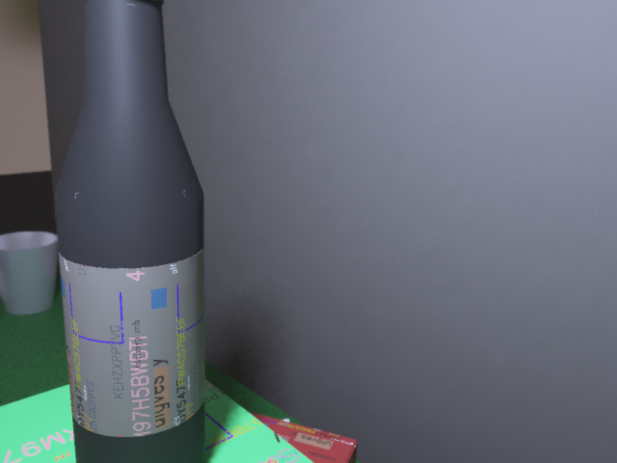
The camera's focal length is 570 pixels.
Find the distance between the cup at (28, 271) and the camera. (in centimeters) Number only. 61.0
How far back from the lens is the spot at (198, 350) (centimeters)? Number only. 25.2
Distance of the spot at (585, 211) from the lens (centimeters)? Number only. 34.2
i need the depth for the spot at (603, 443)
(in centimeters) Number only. 35.7
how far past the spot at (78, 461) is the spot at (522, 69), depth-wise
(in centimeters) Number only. 10.1
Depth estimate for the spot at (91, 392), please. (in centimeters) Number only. 23.5
